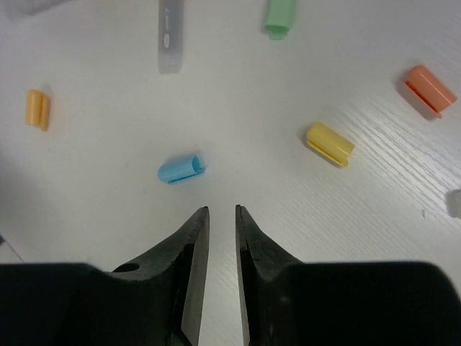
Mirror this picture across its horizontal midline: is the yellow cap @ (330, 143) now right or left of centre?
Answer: right
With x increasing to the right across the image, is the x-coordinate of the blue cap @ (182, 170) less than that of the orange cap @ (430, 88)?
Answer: yes
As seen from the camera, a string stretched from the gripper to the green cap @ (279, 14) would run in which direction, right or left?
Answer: right
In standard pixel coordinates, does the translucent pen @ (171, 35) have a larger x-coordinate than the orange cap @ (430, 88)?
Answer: no
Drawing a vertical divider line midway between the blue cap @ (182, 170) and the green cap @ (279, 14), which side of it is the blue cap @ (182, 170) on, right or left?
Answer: left
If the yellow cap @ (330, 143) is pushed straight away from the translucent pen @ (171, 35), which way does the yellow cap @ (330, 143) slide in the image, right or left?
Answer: right
